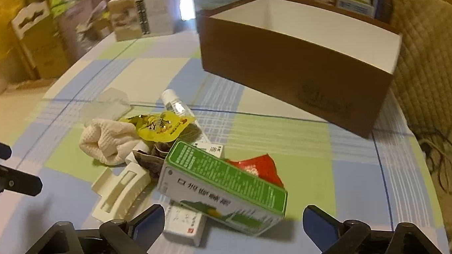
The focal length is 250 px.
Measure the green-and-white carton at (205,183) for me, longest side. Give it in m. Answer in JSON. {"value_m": 0.110}
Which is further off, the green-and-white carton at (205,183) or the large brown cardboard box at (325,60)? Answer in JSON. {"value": "large brown cardboard box"}
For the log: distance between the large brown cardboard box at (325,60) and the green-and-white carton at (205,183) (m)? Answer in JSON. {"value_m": 0.236}
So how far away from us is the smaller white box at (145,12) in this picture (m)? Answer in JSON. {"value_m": 0.567}
